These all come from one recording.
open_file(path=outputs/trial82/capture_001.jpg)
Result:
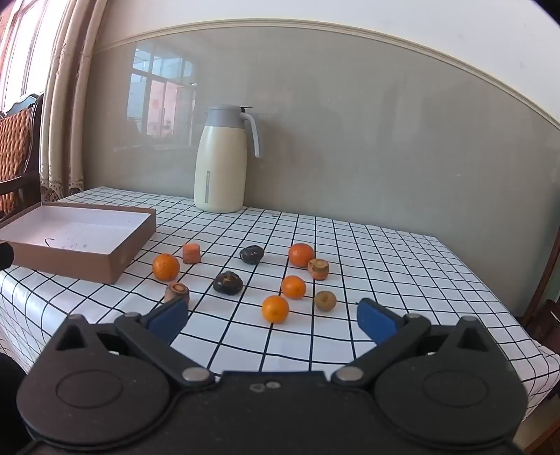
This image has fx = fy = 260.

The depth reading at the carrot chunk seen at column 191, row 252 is 390 mm.
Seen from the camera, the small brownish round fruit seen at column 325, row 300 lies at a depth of 315 mm.
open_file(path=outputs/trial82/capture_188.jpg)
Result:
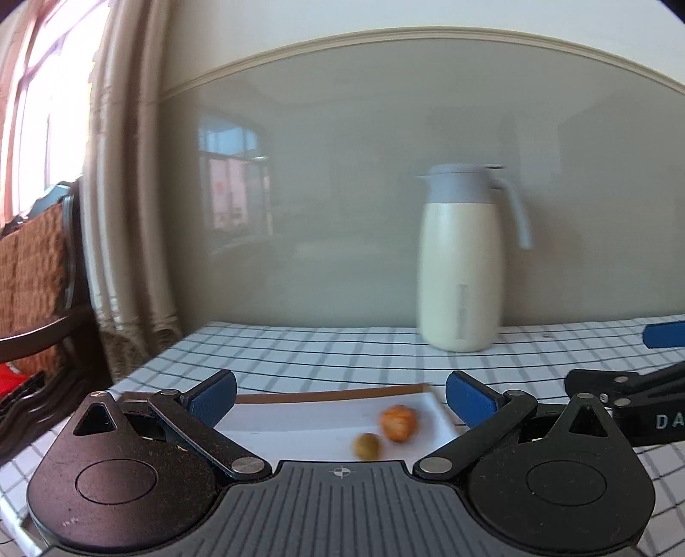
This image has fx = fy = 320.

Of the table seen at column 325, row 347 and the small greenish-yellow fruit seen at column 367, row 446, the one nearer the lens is the small greenish-yellow fruit.
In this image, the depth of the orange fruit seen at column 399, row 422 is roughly 265 mm.
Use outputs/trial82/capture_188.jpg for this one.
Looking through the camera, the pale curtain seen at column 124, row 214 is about 527 mm away.
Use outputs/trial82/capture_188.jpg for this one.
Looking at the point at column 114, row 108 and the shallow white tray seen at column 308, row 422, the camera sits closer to the shallow white tray seen at column 308, row 422.
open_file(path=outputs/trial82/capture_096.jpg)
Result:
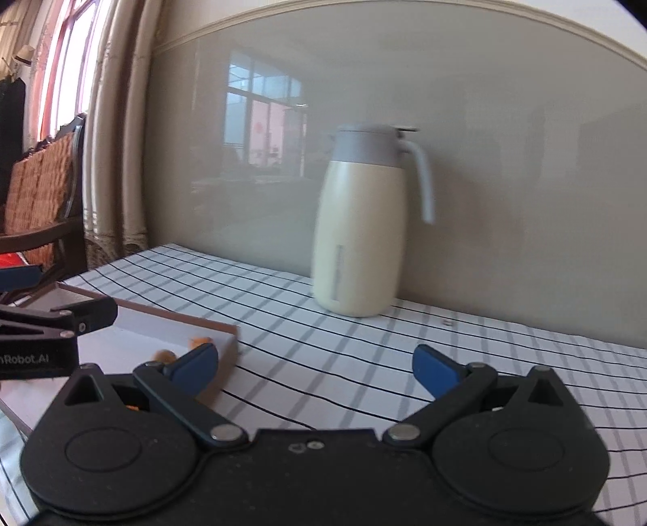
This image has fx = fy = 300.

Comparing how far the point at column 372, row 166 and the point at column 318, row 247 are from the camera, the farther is the point at column 318, row 247.
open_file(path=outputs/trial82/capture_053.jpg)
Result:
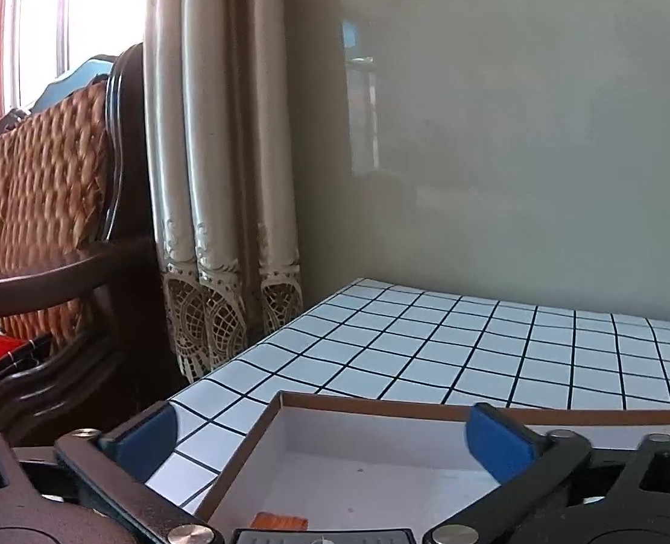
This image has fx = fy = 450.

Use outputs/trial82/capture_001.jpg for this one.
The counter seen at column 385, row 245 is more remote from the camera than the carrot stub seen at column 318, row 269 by 181 mm.
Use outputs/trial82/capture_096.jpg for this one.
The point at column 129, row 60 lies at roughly 503 mm from the camera.
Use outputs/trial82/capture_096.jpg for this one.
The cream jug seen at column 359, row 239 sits 390 mm from the camera.
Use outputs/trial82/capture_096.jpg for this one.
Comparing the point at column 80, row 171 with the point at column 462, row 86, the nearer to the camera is the point at column 462, row 86.
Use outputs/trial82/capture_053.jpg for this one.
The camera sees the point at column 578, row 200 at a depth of 466 mm.
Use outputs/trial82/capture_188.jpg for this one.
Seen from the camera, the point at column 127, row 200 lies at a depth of 532 mm.
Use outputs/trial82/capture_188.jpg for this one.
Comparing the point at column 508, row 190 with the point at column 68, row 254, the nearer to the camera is the point at column 508, row 190.
